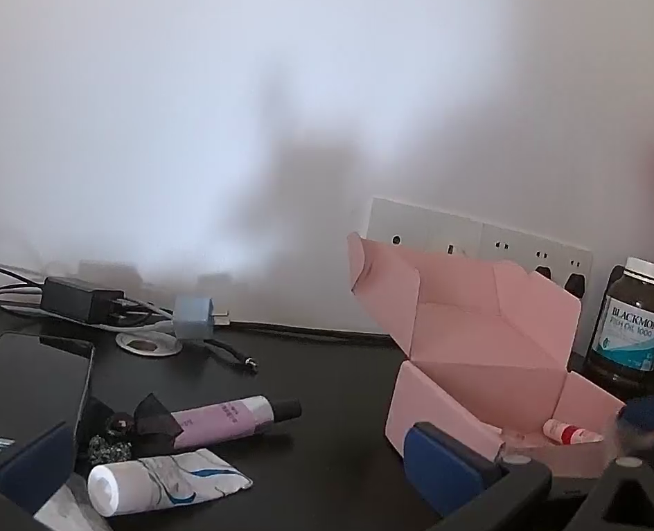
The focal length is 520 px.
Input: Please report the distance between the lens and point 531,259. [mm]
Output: 720
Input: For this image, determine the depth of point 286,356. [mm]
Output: 480
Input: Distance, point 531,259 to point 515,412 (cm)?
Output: 38.0
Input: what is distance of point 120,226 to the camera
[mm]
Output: 506
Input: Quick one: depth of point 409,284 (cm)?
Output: 35.9
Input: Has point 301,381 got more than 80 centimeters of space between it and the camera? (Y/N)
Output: N
